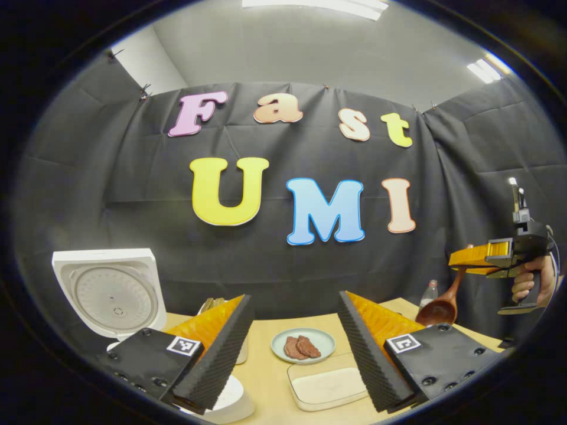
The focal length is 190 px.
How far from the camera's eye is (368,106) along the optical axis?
2.864ft

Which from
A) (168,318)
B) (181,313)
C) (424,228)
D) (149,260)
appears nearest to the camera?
(149,260)

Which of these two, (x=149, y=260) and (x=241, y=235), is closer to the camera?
(x=149, y=260)

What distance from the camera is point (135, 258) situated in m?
0.270

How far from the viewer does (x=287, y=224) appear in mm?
791

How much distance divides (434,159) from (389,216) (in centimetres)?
52.6

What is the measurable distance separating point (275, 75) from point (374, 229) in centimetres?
118.6

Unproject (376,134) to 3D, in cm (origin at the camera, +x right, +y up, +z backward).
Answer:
(50.6, 49.1, -86.6)

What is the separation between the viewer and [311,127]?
33.10 inches

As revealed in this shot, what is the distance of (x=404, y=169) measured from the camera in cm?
86.2

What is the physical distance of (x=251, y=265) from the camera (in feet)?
2.502

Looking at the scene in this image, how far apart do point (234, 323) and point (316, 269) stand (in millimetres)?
739

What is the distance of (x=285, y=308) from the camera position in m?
0.763

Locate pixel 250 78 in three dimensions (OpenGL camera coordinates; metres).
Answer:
(-0.220, 0.956, -0.889)

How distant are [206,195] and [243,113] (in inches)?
19.97

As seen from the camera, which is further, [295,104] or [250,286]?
[295,104]

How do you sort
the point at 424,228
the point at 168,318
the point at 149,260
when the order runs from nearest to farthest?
1. the point at 149,260
2. the point at 168,318
3. the point at 424,228

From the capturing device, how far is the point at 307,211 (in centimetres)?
79.9

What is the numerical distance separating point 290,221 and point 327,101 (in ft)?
2.535

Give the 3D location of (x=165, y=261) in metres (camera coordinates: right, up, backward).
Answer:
(-0.538, -0.245, -0.704)

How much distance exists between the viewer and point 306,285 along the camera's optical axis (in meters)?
0.776

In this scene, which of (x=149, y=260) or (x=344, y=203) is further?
(x=344, y=203)

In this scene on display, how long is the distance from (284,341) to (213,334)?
2.044 ft
